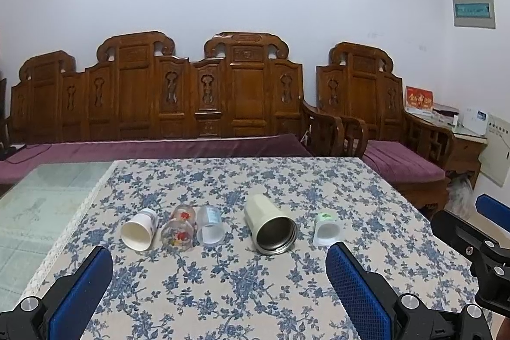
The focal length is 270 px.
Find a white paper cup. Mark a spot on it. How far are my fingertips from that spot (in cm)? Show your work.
Where the fingertips would meet: at (220, 241), depth ≈ 13.1 cm
White paper cup: at (139, 230), depth ≈ 52.1 cm
Ahead = object depth - fingertip depth = 52.1 - 13.1 = 39.0 cm
Right of the fingertips ≈ -16.6 cm
Down from the fingertips ≈ 8.5 cm
Distance = √(ahead² + right² + down²) = √(39.0² + (-16.6)² + 8.5²) = 43.2 cm
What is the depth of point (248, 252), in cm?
53.5
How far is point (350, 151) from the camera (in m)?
1.22
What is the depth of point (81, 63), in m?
1.54
